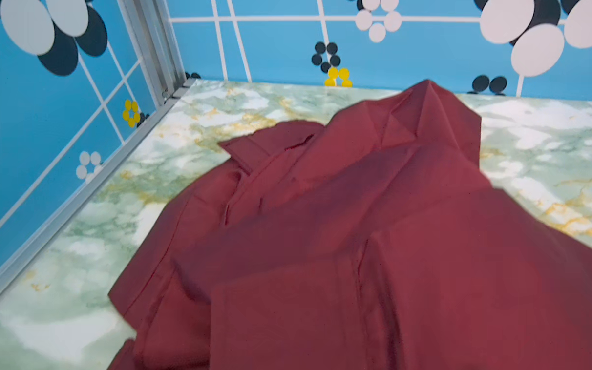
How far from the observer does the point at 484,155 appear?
301 mm

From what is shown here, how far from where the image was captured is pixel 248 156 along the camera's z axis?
0.25 m

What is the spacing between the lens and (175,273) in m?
0.17

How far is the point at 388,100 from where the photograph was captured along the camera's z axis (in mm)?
285

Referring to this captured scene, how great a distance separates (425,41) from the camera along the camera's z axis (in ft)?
1.32

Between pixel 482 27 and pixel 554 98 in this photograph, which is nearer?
pixel 482 27

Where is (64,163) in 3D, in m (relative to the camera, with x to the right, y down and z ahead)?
(-0.230, -0.019, 0.345)

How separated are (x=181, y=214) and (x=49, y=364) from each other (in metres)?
0.10

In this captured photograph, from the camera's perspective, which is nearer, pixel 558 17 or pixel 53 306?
pixel 53 306

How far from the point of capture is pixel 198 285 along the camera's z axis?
0.496 feet

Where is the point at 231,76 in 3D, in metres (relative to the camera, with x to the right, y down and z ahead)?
(-0.087, -0.140, 0.472)

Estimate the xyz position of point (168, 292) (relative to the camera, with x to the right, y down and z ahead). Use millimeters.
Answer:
(-62, 50, 164)

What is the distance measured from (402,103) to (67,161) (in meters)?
0.33

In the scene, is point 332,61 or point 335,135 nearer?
point 335,135

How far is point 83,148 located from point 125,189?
4.72 inches

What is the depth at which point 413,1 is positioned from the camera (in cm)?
38.1

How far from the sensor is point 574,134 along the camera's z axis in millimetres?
319

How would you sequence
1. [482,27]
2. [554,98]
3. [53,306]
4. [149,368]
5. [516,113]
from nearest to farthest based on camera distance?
[149,368], [53,306], [516,113], [482,27], [554,98]

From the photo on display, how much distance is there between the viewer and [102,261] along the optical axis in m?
0.23

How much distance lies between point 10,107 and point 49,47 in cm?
6.7

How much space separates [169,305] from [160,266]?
5.2cm

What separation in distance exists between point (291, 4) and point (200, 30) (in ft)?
0.41

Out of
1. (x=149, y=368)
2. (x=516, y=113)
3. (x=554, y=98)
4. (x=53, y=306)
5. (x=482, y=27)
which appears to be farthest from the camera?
(x=554, y=98)
